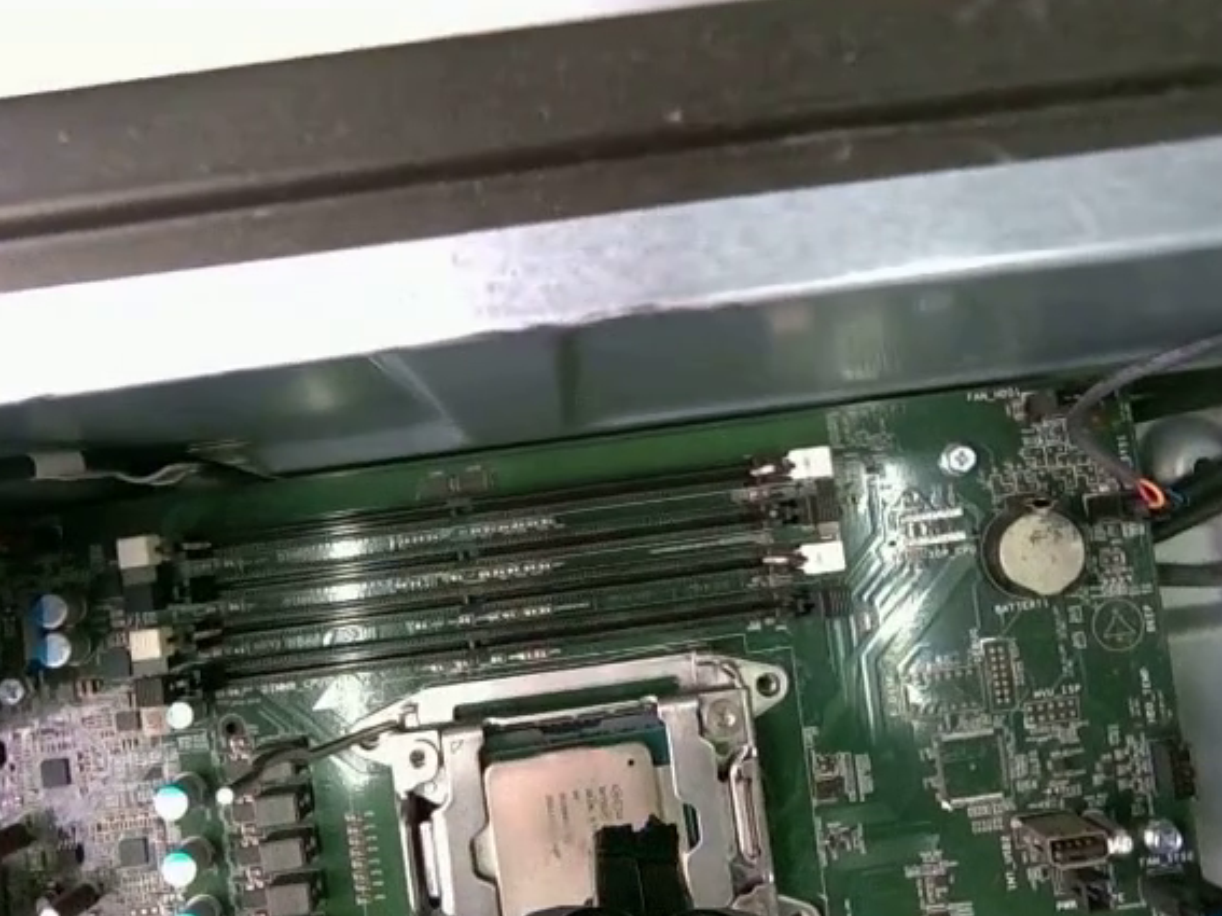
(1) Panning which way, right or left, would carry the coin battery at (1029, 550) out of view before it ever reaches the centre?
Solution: left
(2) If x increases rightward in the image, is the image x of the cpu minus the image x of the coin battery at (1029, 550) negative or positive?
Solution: negative
